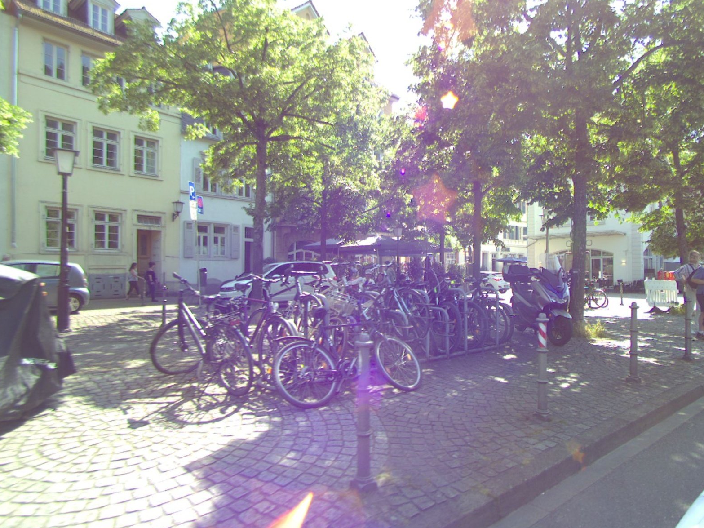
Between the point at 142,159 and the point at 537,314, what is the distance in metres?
19.5

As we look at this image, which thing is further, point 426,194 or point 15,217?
point 15,217

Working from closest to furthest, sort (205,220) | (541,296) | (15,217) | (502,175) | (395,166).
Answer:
(541,296), (395,166), (502,175), (15,217), (205,220)

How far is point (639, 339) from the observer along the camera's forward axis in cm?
776

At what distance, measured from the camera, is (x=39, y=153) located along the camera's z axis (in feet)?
73.1

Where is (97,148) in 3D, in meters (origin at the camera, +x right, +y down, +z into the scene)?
(-10.99, -4.81, 19.70)

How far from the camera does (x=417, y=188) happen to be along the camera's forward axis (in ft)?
45.0

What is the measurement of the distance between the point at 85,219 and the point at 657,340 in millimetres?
20404

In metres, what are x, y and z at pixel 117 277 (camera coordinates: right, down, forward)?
(-10.48, 0.59, 20.41)

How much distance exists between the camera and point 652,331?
9.27m

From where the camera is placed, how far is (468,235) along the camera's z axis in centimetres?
1647

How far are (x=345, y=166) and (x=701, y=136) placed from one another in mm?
9995

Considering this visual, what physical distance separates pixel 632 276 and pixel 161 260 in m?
30.7

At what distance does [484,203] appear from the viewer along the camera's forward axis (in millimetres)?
17933

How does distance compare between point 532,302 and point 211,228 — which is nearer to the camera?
point 532,302

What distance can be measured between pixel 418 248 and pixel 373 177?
1386 centimetres

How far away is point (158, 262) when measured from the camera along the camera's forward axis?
21641mm

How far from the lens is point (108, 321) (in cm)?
1093

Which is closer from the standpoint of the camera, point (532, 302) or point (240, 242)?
point (532, 302)

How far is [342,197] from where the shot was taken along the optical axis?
1814 centimetres

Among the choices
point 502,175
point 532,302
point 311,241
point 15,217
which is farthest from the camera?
point 311,241

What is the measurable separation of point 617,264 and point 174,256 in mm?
29770

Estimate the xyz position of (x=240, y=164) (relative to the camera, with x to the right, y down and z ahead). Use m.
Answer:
(-2.88, -2.47, 11.63)
